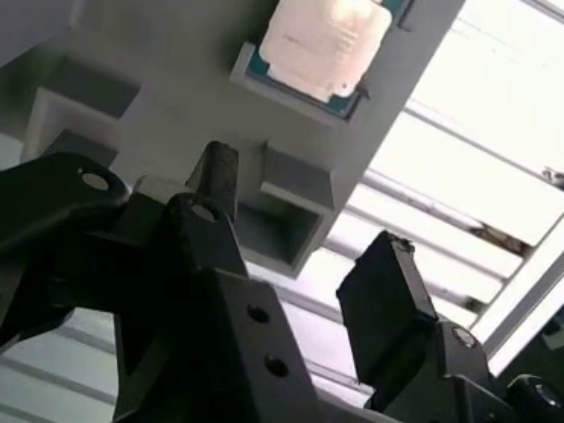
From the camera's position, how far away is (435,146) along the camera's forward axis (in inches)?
11.21

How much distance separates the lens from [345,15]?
0.237m

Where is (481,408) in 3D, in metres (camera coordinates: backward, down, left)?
(-0.095, 0.031, -0.032)

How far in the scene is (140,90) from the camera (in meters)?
0.266

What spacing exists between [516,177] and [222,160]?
200mm

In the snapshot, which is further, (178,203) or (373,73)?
(373,73)

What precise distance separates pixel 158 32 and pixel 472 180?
0.523 ft

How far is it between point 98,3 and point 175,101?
0.050 metres

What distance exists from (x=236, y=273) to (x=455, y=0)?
0.194 meters

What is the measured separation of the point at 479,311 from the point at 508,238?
0.046 m

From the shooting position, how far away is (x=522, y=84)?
0.272 meters

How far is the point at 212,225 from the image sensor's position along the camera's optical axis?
0.108 m

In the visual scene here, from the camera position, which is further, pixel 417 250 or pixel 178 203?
pixel 417 250

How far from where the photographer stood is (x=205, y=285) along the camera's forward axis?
89 millimetres

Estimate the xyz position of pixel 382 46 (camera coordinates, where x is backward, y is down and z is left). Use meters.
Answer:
(-0.256, -0.068, -0.041)

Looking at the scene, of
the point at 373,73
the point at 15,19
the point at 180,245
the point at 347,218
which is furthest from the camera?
the point at 347,218

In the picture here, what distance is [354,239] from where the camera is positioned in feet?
1.013

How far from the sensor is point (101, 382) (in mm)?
355

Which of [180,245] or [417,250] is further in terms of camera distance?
[417,250]

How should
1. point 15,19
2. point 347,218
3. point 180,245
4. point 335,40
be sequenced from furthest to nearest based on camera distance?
point 347,218, point 335,40, point 15,19, point 180,245

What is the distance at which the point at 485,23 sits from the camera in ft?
0.852

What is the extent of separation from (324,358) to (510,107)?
0.549ft

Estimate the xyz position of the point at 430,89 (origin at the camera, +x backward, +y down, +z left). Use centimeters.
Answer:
(-27.1, -5.4, -6.6)
